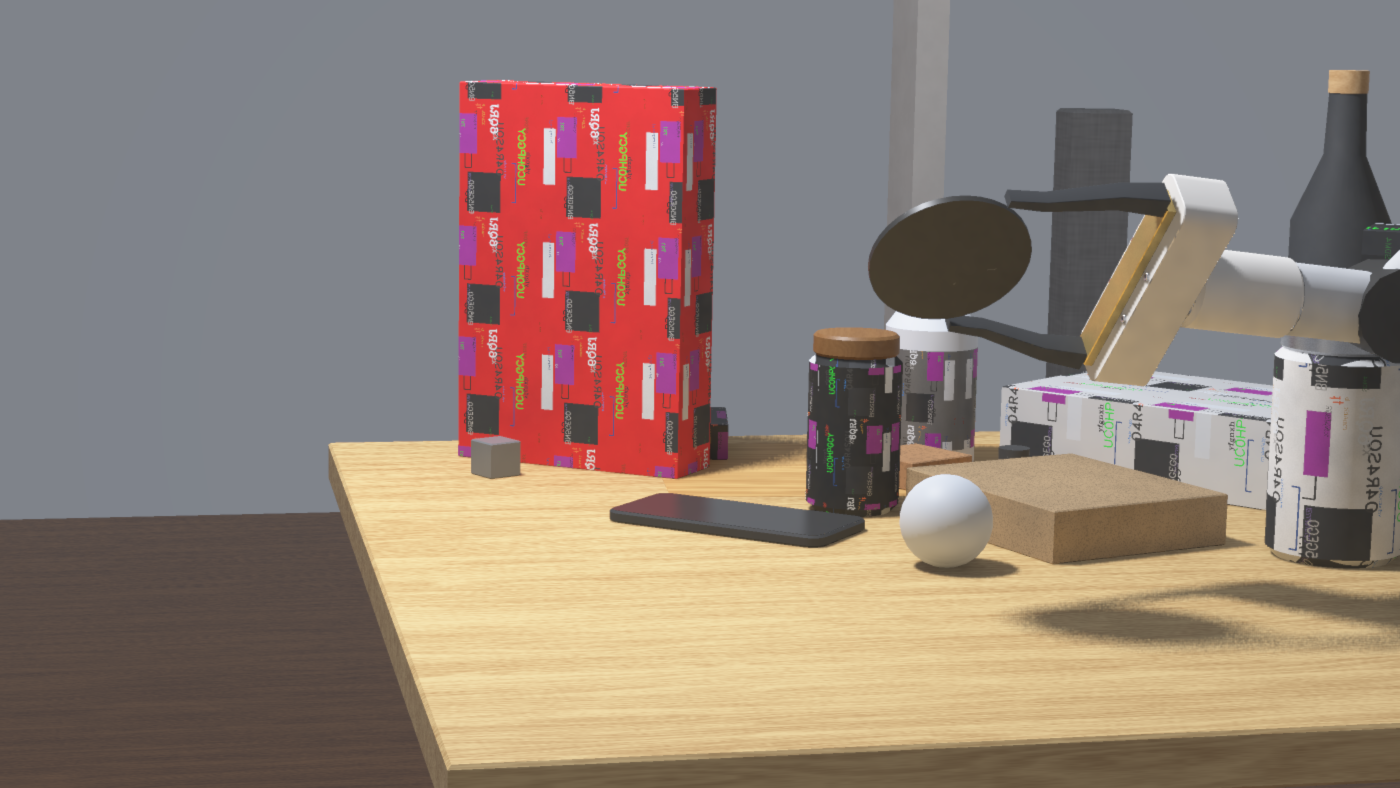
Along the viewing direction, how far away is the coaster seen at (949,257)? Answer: Estimated at 1.40 m.
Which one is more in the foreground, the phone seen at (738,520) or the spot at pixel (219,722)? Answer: The nearer one is the phone seen at (738,520).
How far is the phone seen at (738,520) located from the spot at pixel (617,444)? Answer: approx 0.22 m
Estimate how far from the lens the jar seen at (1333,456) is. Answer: Looks like 1.55 m.
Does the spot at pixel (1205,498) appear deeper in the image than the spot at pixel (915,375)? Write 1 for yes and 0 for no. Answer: 0
